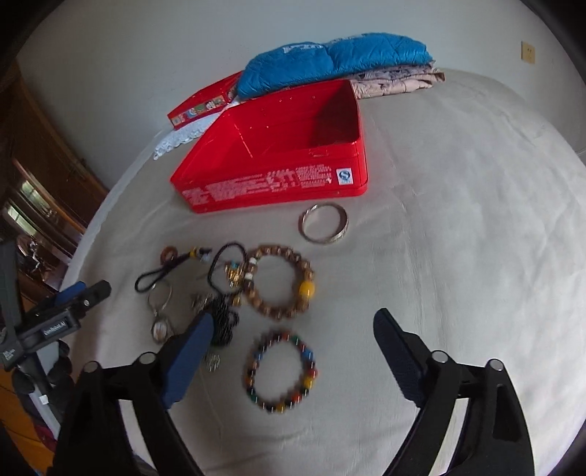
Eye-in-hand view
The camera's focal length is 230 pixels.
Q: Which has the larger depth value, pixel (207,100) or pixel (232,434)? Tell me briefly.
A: That's pixel (207,100).
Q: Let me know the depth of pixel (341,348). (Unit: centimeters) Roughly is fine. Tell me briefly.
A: Roughly 16 cm from the viewpoint.
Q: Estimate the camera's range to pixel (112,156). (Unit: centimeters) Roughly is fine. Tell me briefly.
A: It's about 97 cm away.
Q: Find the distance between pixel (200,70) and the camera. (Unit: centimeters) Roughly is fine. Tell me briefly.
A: Roughly 60 cm.
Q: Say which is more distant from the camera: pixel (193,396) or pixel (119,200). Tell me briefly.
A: Pixel (119,200) is more distant.
